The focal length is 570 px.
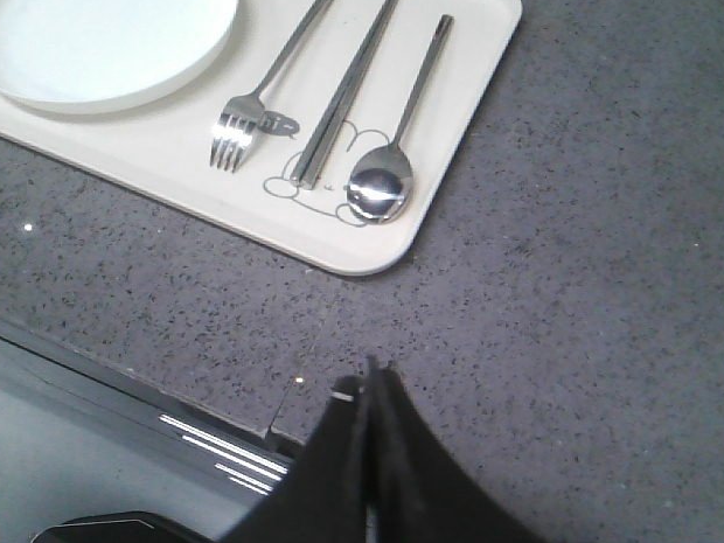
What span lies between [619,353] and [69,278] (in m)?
0.290

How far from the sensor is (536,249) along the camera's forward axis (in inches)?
12.70

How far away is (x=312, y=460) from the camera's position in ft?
0.269

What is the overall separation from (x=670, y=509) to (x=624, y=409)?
46 mm

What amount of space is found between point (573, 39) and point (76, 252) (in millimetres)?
353

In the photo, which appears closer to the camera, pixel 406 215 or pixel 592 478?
pixel 592 478

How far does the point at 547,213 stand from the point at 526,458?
0.140 m

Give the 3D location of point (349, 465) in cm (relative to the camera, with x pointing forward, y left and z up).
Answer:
(8.1, 0.2, -2.7)

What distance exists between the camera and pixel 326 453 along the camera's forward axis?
0.084 m

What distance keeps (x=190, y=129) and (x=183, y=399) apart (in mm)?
172

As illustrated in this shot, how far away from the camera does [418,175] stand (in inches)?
13.55

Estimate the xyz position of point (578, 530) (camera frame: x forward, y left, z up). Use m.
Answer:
(0.255, -0.094, -0.113)

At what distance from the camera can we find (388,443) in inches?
3.41

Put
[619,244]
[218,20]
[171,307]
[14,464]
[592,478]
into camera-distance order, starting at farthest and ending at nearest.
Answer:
[14,464]
[218,20]
[619,244]
[171,307]
[592,478]

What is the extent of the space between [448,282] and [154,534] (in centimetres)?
83.2

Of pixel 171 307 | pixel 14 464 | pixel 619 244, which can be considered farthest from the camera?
pixel 14 464

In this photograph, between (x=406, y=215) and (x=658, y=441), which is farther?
(x=406, y=215)

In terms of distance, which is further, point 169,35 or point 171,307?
point 169,35

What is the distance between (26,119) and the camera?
0.360 m

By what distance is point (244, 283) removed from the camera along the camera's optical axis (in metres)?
0.311

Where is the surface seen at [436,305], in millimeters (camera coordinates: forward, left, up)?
(305, -39, -18)

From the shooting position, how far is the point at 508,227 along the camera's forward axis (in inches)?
12.98

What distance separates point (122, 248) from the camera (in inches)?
12.58
